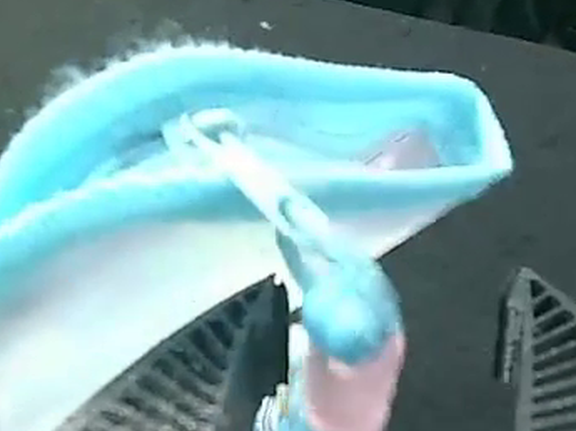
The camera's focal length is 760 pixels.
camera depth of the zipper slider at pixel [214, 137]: 14.5 centimetres
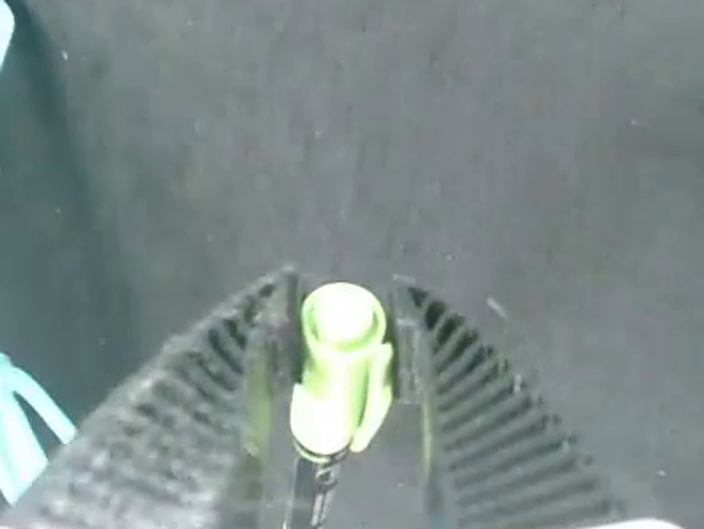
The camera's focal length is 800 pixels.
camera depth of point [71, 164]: 27.5 centimetres
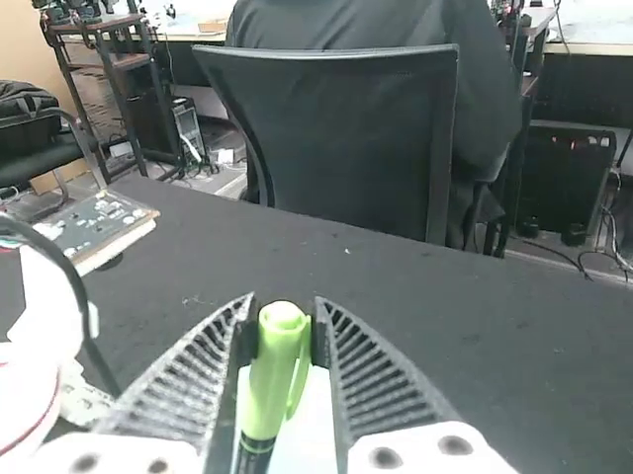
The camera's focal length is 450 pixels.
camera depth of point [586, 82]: 124.0 centimetres
